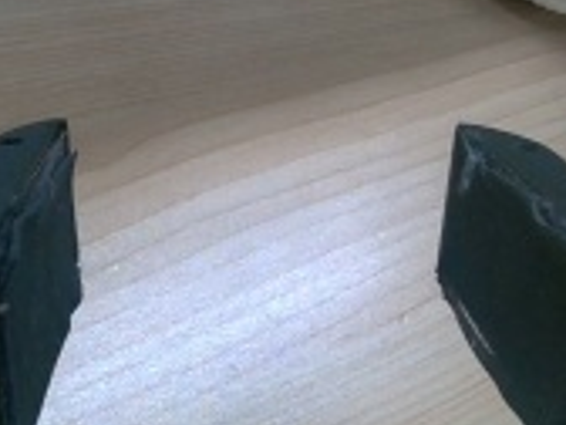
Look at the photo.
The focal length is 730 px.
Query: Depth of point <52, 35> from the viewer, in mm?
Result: About 211 millimetres.
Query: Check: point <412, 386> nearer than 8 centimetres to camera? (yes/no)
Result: No.
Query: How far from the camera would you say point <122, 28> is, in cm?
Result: About 22.2 centimetres.
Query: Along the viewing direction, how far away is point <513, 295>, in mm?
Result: About 96 millimetres.
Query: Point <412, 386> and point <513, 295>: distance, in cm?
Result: About 9.2 centimetres.
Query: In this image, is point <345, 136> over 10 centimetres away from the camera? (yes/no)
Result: Yes.
